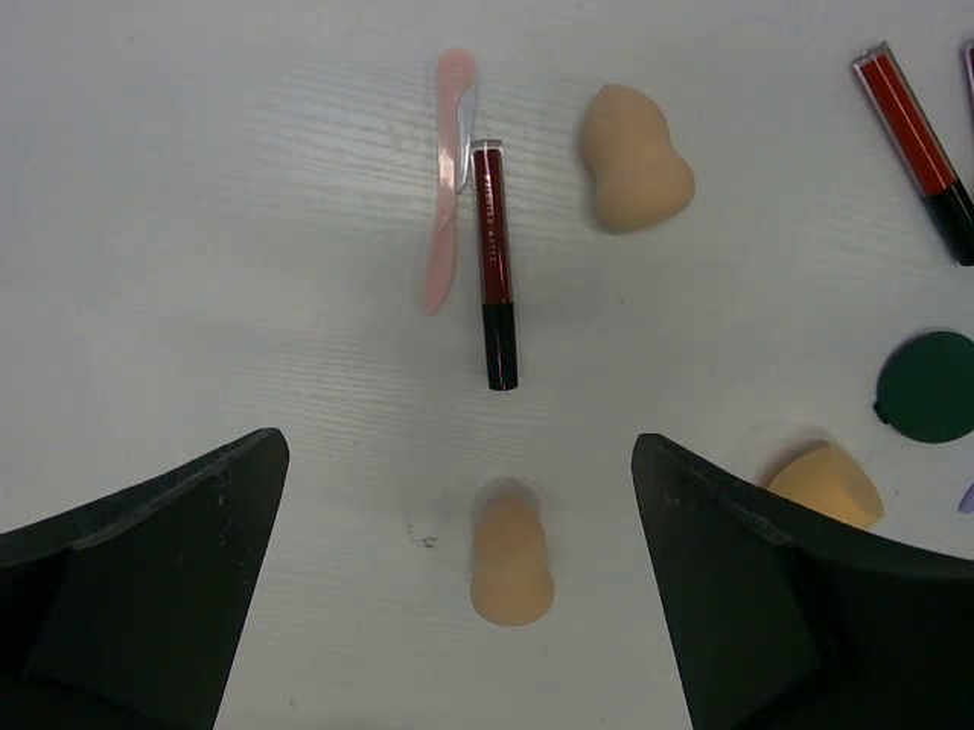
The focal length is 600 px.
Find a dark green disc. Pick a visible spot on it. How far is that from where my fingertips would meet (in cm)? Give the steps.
Where the fingertips would meet: at (458, 442), depth ≈ 14.9 cm
Dark green disc: at (924, 388), depth ≈ 27.2 cm
Ahead = object depth - fingertip depth = 27.2 - 14.9 = 12.3 cm
Right of the fingertips ≈ 21.1 cm
Down from the fingertips ≈ -1.0 cm
Distance = √(ahead² + right² + down²) = √(12.3² + 21.1² + (-1.0)²) = 24.4 cm
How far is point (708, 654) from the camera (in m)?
0.10
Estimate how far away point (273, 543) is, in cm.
28.1
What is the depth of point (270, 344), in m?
0.26
